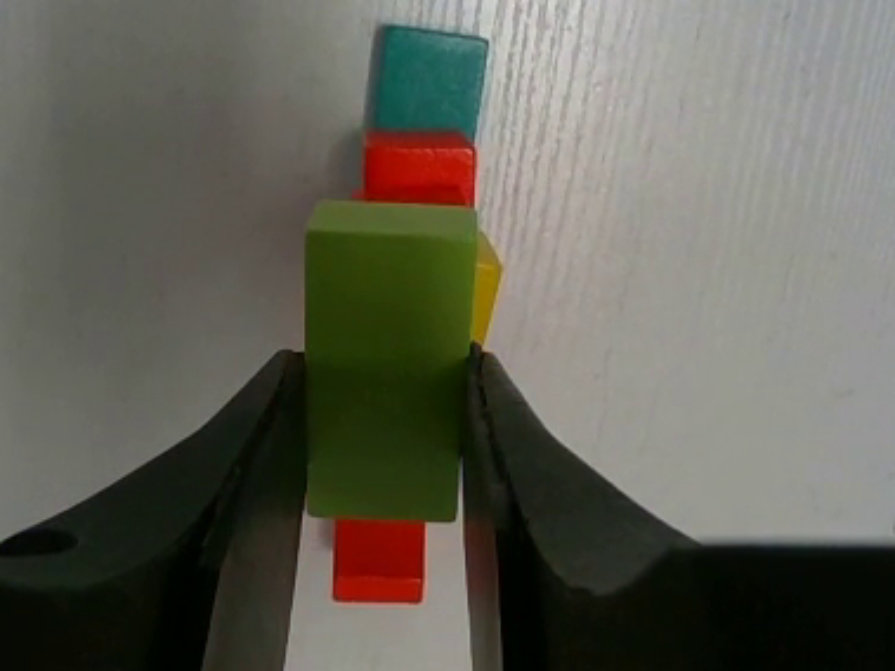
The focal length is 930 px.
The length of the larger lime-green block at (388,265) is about 5.1 centimetres.
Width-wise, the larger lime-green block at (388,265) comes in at 2.4 centimetres.
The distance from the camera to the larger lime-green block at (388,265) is 13.2 centimetres.
